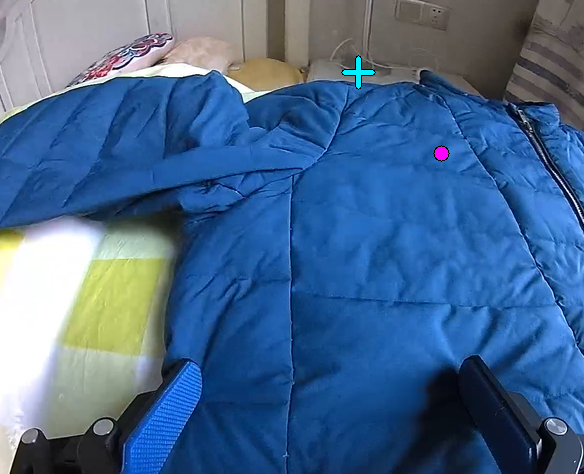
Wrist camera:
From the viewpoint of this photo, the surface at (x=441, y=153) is 18.7 centimetres away.
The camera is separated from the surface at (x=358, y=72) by 74.0 centimetres.
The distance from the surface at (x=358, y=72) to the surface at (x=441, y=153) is 68.1 centimetres.
